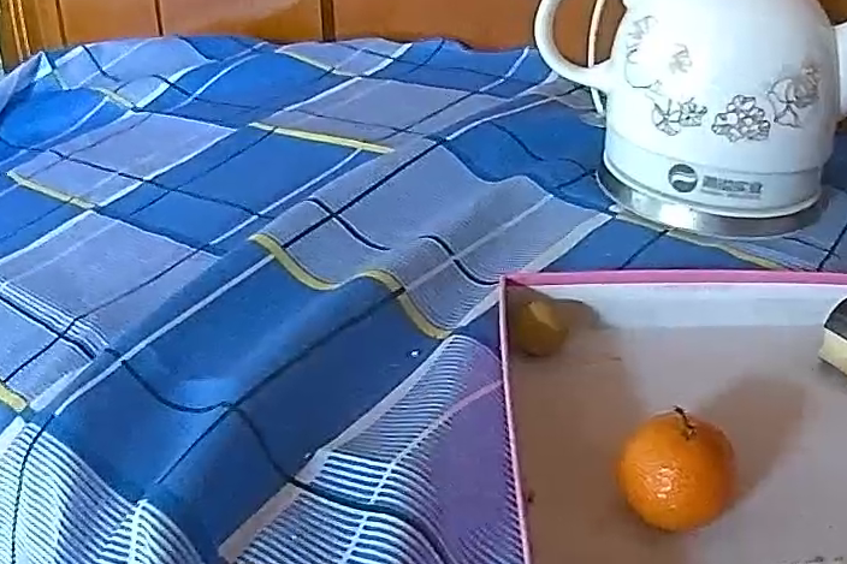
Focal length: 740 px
Operator: If a lamp at the camera lit two equally pale objects, which would get more light, the tangerine at (675, 468) or the white kettle?
Robot: The tangerine
Operator: Would the tangerine at (675, 468) need a longer hook than the white kettle to pull it in to the camera?
Robot: No
Operator: Trimming the picture strip by strip from its top, does the white kettle survive longer than the tangerine at (675, 468)?
Robot: No
